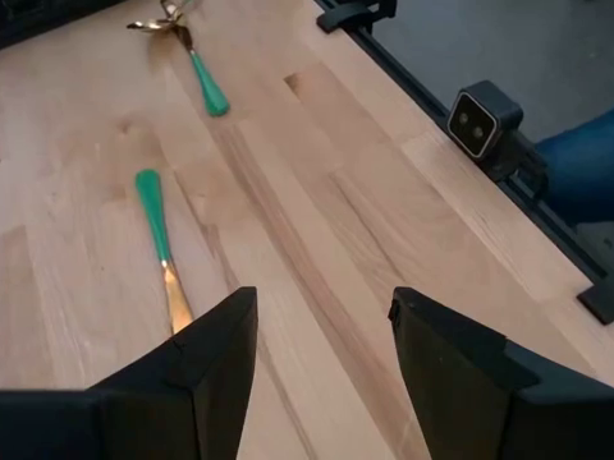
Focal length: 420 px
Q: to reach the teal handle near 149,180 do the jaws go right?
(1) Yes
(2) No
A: 2
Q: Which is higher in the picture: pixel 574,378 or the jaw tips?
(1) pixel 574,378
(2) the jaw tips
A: 2
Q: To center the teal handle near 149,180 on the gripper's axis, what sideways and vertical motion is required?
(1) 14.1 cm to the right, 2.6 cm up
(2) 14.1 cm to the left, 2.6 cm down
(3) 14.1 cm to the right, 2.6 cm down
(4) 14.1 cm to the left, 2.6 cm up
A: 2
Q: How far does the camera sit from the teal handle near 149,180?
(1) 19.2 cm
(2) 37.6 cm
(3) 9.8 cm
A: 2
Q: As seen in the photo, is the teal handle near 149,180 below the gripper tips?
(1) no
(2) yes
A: 1
